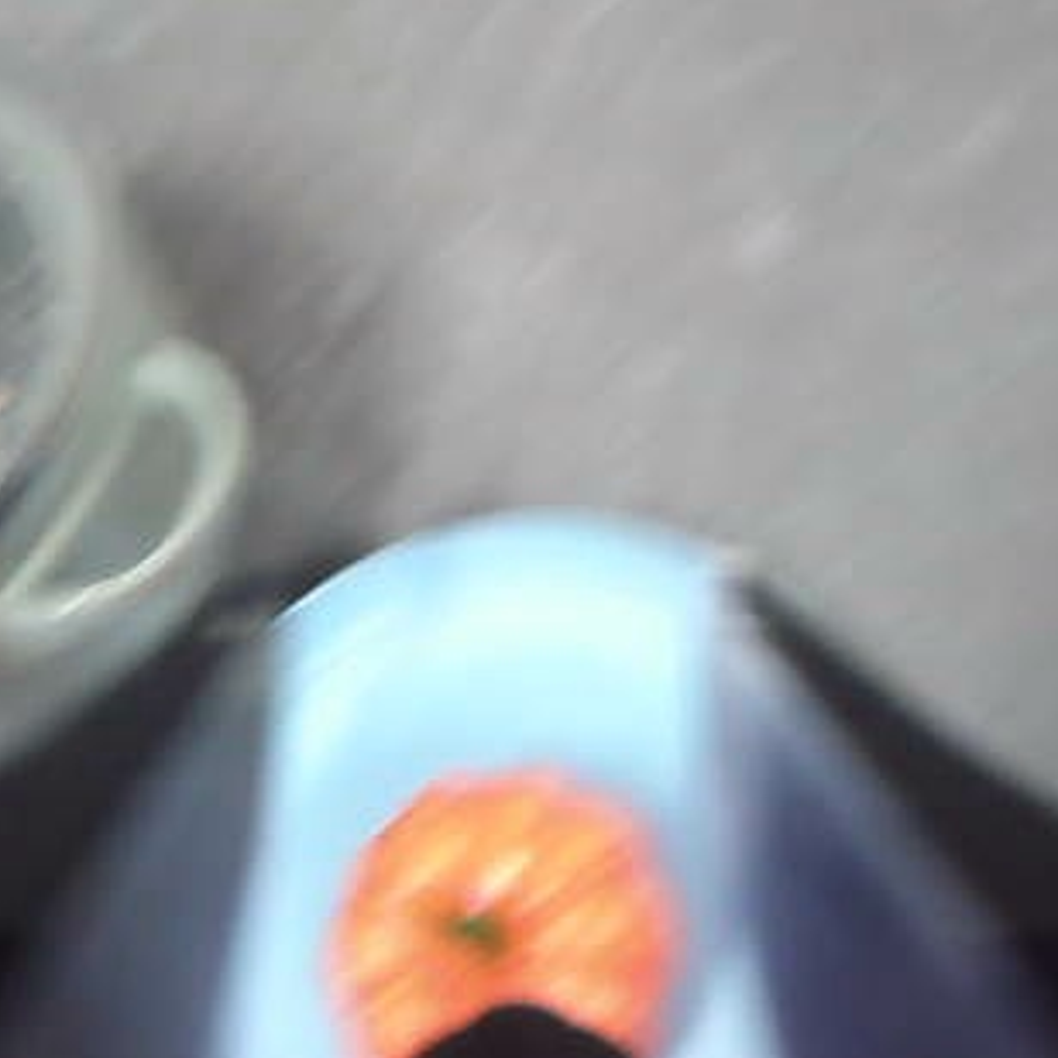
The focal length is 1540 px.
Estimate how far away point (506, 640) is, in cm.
43.7
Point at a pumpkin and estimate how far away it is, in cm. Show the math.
Location: (510, 887)
Endpoints: (332, 940), (674, 908)
Size in the image = sqrt((674 - 332)^2 + (940 - 908)^2) = 343 px
Physical size: about 7.6 cm
Distance = focal length * physical size / size in the image = 1540 * 7.6 / 343 = 34.1 cm
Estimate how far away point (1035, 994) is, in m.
0.07
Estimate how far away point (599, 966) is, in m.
0.33
